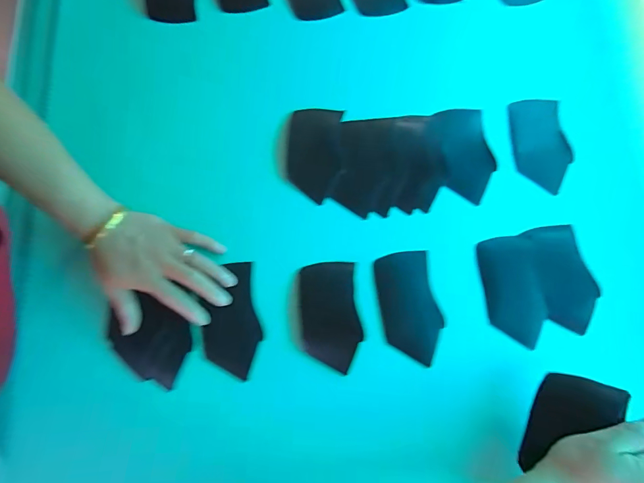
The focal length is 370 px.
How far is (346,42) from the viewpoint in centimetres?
55.4

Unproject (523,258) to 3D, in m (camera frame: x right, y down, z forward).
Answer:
(0.247, 0.021, 0.455)

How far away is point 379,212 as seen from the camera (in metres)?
0.464

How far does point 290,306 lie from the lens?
43.4cm

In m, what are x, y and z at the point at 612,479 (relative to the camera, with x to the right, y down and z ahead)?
(0.237, 0.194, 0.302)

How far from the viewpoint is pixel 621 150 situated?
22.07 inches

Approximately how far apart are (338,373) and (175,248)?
0.235 m

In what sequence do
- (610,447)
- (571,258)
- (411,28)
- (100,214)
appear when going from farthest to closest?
1. (411,28)
2. (571,258)
3. (100,214)
4. (610,447)

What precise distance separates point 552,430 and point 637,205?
0.406m

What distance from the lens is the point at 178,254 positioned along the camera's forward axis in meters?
0.420

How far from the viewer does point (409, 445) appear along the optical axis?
40.2cm

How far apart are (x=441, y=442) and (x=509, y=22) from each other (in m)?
0.583

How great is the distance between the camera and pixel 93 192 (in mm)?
399

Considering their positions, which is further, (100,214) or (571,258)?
(571,258)

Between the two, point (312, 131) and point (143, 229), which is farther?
point (312, 131)

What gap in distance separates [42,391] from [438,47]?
68.2 centimetres

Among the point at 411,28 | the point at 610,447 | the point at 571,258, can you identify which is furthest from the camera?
the point at 411,28

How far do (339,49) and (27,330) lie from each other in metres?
0.549

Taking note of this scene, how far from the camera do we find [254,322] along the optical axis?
1.413 feet

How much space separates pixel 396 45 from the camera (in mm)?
557

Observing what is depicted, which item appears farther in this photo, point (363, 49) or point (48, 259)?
point (363, 49)

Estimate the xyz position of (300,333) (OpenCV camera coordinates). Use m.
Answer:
(-0.025, 0.107, 0.429)

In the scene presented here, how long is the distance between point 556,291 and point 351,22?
17.95 inches
